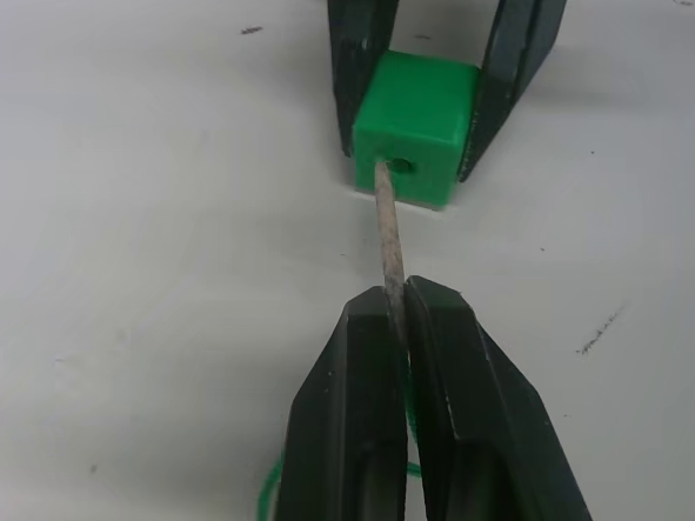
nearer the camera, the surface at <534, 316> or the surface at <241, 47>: The surface at <534, 316>.
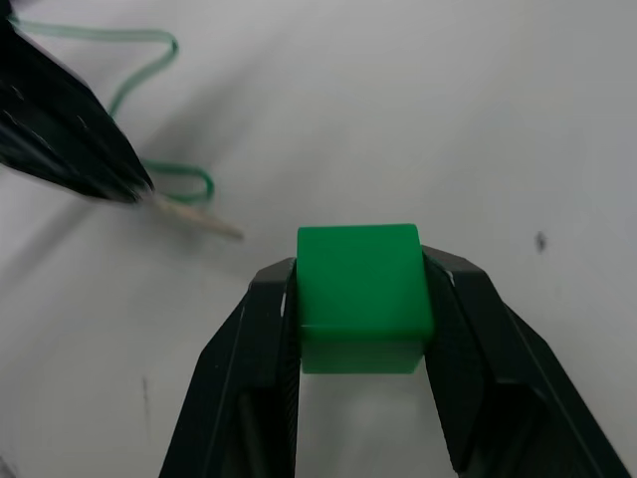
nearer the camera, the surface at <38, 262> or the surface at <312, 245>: The surface at <312, 245>.
